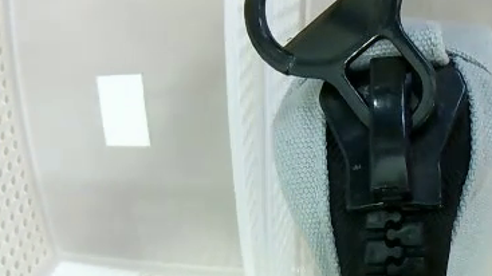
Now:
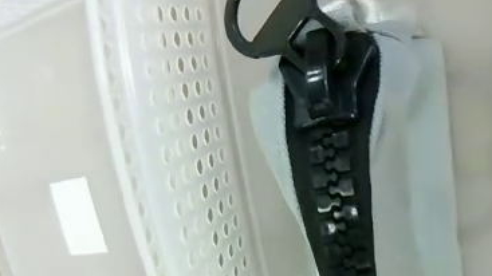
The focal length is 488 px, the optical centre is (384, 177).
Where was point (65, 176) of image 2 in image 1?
[116, 71]
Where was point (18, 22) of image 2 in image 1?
out of view
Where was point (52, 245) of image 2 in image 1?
[87, 135]
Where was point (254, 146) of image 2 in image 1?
hidden
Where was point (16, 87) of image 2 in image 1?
out of view
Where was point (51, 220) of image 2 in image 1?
[91, 111]
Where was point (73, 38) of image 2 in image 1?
out of view
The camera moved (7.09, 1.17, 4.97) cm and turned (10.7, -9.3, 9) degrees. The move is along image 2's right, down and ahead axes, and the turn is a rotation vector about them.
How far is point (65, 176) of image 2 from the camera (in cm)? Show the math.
In image 1: (116, 71)
Lens distortion: too large to triangulate
Depth: about 26.3 cm
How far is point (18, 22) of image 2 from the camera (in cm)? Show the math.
In image 1: out of view, so can't triangulate
Depth: about 23.5 cm
